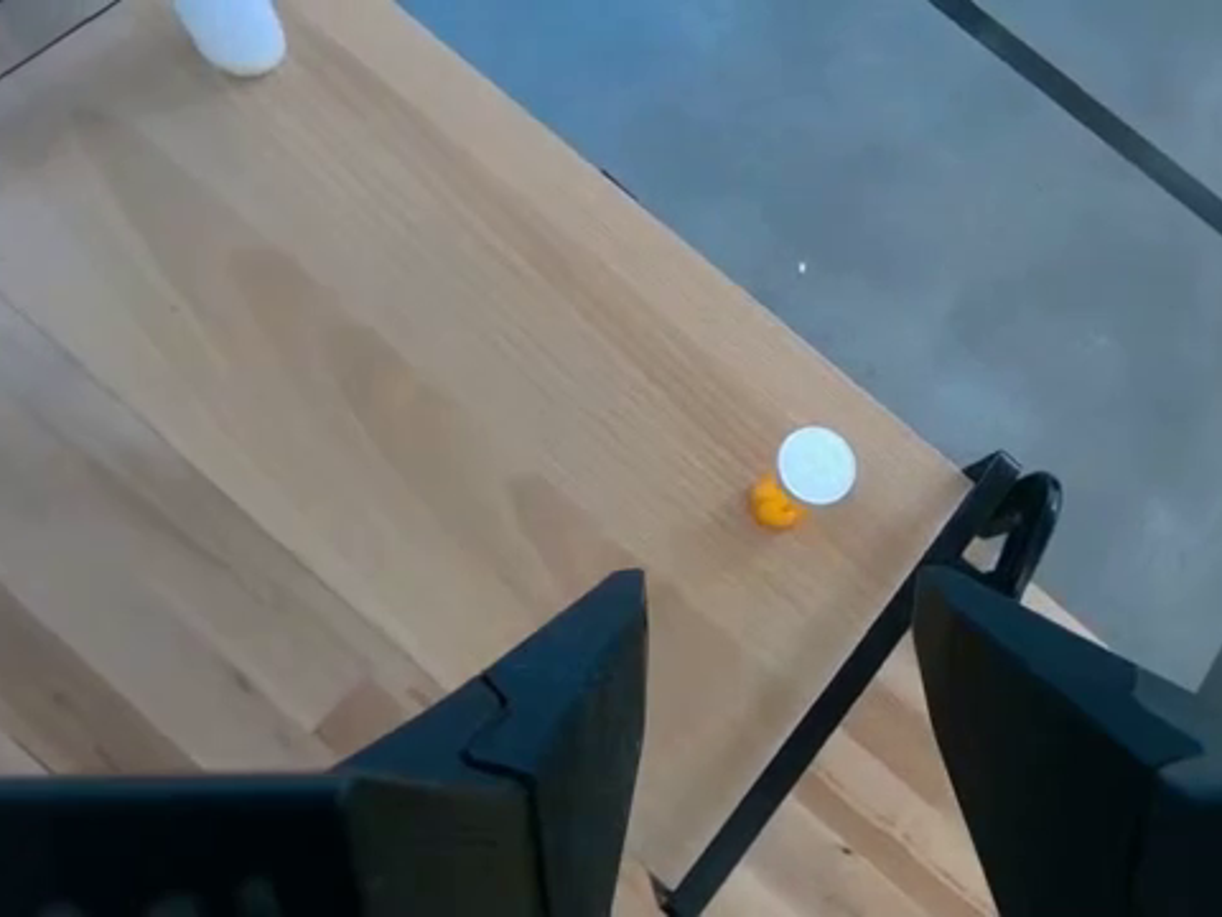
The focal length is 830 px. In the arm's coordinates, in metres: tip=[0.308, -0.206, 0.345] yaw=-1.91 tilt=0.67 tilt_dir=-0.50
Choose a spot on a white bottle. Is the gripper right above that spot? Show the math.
White bottle: pixel (255, 47)
Spot straight below the gripper: (676, 675)
Error right in the picture: about -0.178 m
Error up in the picture: about 0.243 m
Picture right, in the arm's axes = (cos(yaw), sin(yaw)) = (cos(-1.91), sin(-1.91)) = (-0.333, -0.943)
Picture up, in the arm's axes = (-sin(yaw), cos(yaw)) = (0.943, -0.333)
Move = error right * picture right + error up * picture up = -0.178 * (-0.333, -0.943) + 0.243 * (0.943, -0.333) = (0.288, 0.087) m
New position = tip + move = (0.308, -0.206) + (0.288, 0.087) = (0.596, -0.119) m
Length of the move = sqrt(0.288^2 + 0.087^2) = 0.301 m
Lined up (within 0.02 m)? 0.301 >= 0.02, so no
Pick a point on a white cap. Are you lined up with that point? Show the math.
White cap: pixel (815, 454)
Spot straight below the gripper: (676, 675)
Error right in the picture: about 0.040 m
Error up in the picture: about 0.068 m
Picture right, in the arm's axes = (cos(yaw), sin(yaw)) = (cos(-1.91), sin(-1.91)) = (-0.333, -0.943)
Picture up, in the arm's axes = (-sin(yaw), cos(yaw)) = (0.943, -0.333)
Move = error right * picture right + error up * picture up = 0.040 * (-0.333, -0.943) + 0.068 * (0.943, -0.333) = (0.051, -0.060) m
New position = tip + move = (0.308, -0.206) + (0.051, -0.060) = (0.359, -0.266) m
Length of the move = sqrt(0.051^2 + (-0.060)^2) = 0.079 m
Lined up (within 0.02 m)? 0.079 >= 0.02, so no
